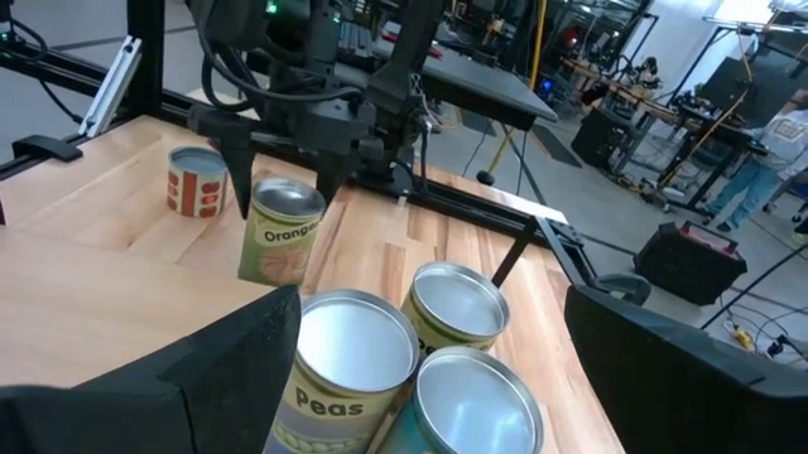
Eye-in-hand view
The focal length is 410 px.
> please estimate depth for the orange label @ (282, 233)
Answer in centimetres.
34.5
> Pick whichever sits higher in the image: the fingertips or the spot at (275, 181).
The spot at (275, 181)
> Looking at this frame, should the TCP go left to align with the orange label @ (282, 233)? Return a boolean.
True
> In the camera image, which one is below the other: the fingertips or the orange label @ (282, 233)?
The fingertips
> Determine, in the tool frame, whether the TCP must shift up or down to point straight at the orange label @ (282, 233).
down
